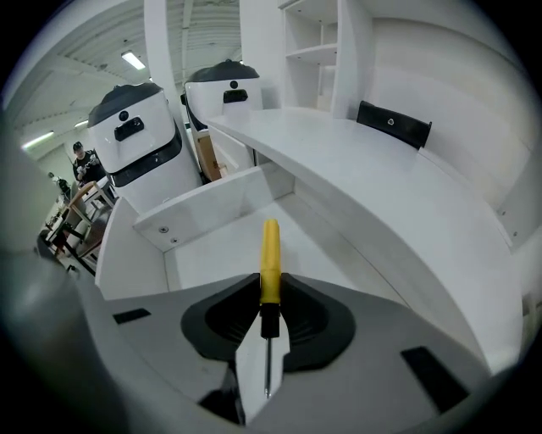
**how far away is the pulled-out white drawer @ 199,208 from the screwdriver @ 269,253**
126 millimeters.

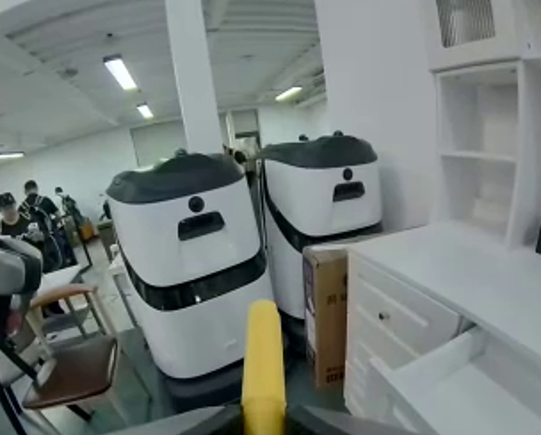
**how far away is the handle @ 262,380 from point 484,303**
506 millimeters.

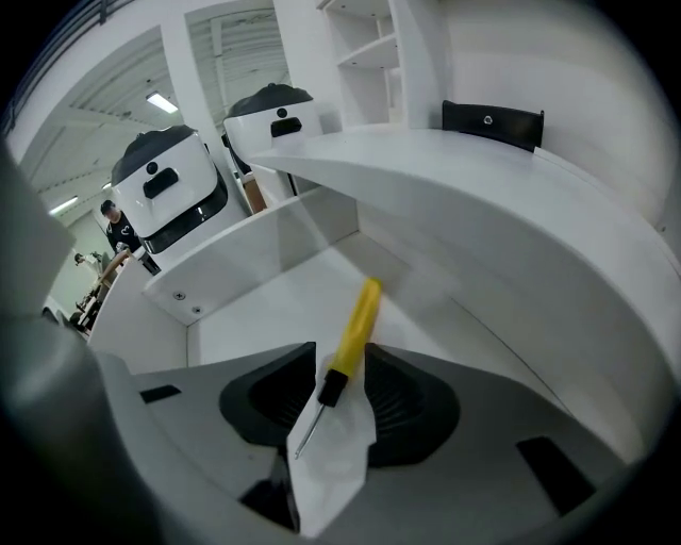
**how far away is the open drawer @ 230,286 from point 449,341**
231 millimeters.

